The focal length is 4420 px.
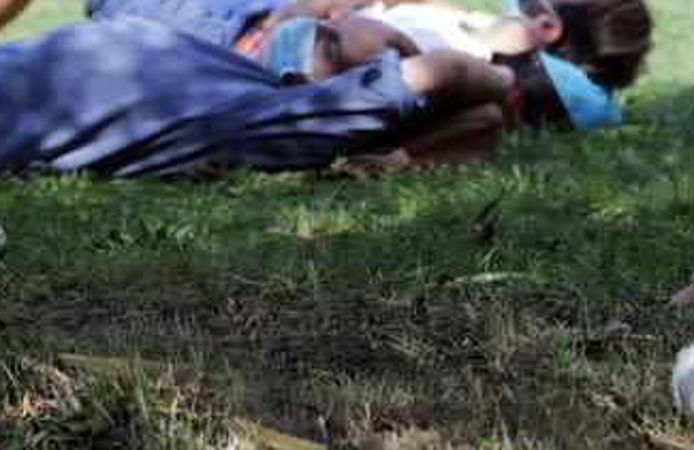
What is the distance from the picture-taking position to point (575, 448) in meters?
6.97

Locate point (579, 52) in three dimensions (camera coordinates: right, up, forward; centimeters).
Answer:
(64, 48, 1223)

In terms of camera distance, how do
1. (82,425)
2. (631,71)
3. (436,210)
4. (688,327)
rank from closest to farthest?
1. (82,425)
2. (688,327)
3. (436,210)
4. (631,71)

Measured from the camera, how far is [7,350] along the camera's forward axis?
786 centimetres

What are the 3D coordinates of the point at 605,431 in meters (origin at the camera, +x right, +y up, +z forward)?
(0.42, -0.33, 7.14)

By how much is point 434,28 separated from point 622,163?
0.86 m

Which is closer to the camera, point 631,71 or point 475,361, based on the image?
point 475,361

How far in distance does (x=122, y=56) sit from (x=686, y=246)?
2.04m

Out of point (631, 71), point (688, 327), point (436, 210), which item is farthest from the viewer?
point (631, 71)

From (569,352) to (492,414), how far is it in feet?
2.26

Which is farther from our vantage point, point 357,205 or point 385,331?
point 357,205

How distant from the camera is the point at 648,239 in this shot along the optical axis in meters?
9.64

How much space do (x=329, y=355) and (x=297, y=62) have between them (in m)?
3.78

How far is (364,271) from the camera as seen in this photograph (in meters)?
9.18

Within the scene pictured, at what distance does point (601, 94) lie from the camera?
12.3 m

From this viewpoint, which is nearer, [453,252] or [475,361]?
[475,361]

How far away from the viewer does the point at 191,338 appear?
27.1 feet

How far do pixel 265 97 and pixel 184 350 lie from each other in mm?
3247

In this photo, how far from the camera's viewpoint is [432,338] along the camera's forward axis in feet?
27.2

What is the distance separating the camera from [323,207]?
10.4 m

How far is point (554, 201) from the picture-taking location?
10366 millimetres

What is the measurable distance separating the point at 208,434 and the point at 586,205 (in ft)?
11.3

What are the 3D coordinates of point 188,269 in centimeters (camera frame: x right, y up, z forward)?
(-33, -9, 923)
